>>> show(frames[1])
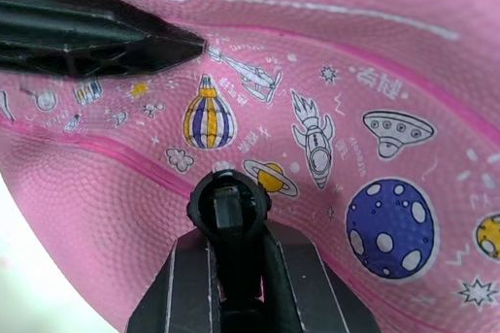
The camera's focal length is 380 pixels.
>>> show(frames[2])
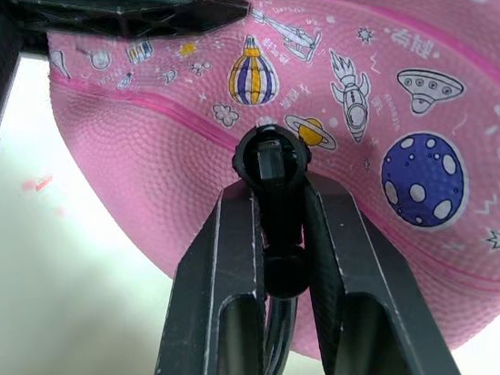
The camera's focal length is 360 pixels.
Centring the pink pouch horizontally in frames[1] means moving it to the left.
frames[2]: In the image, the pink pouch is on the right.
